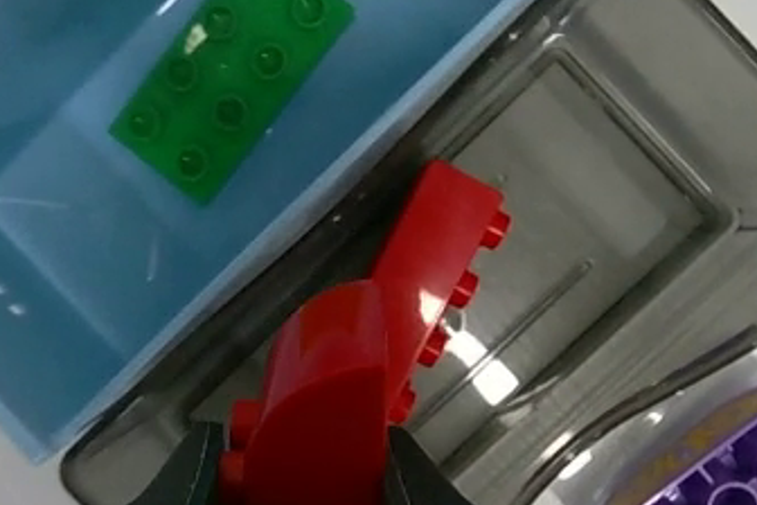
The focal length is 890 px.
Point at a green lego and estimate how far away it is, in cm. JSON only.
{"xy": [271, 21], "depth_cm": 22.3}
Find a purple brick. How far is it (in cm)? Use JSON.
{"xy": [746, 497], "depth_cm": 21.7}
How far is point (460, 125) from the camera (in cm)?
23.4
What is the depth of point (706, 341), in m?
0.236
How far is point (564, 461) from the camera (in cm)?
22.0
